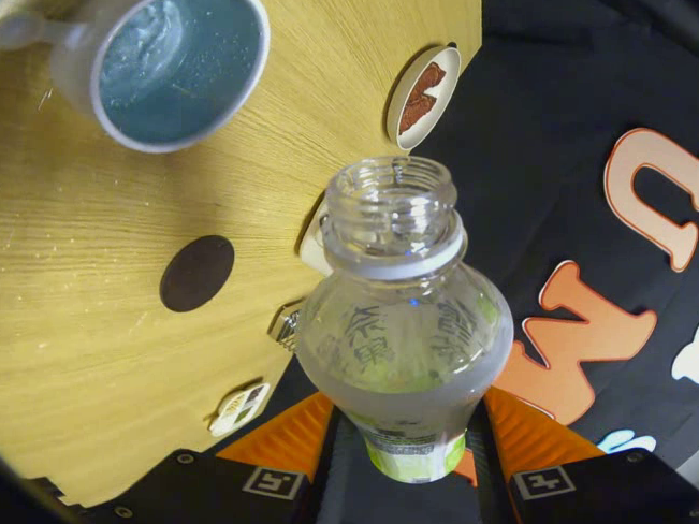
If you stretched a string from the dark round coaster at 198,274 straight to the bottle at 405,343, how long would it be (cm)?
It's about 34.1 cm.
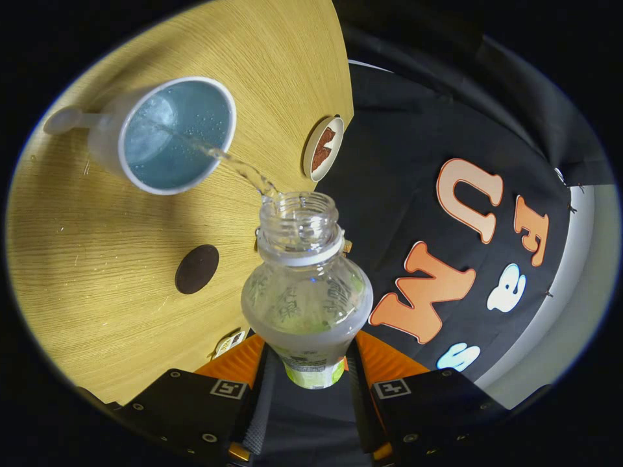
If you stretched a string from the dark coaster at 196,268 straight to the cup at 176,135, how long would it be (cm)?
It's about 26.9 cm.
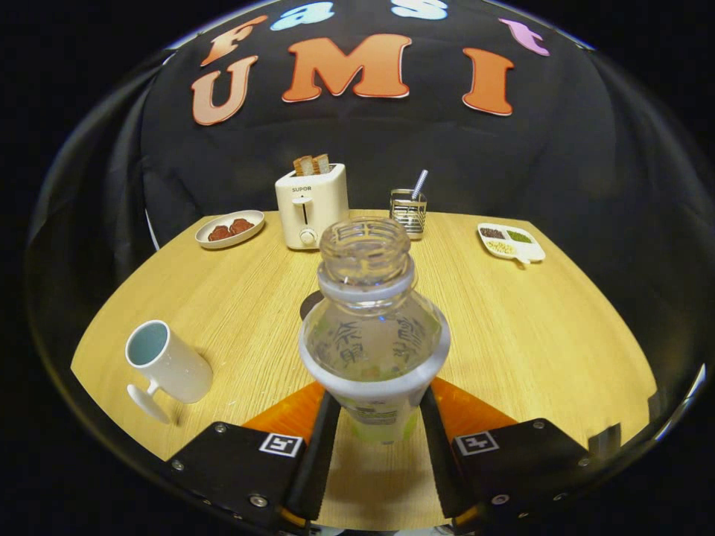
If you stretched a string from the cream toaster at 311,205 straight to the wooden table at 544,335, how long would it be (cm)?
It's about 44.1 cm.
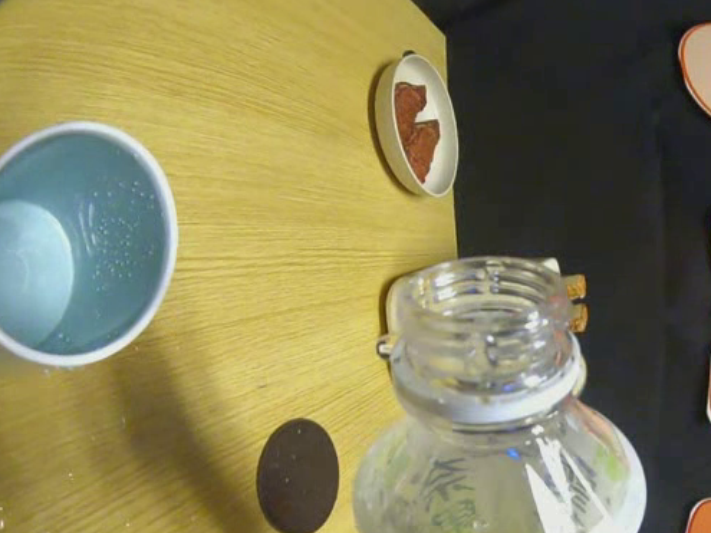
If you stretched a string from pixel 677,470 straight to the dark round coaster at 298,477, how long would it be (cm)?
It's about 57.4 cm.
